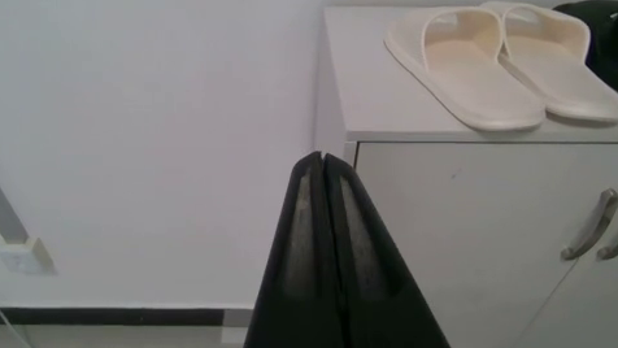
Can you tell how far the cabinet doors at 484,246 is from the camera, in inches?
Roughly 18.0 in
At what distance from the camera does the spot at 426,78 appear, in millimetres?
Roughly 410 mm
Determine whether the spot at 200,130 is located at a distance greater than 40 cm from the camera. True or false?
True
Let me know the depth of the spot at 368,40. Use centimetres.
Roughly 49.7 cm
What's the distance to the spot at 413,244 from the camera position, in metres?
Roughly 0.447 m
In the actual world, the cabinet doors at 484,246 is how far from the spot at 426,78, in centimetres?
Roughly 18.9 cm
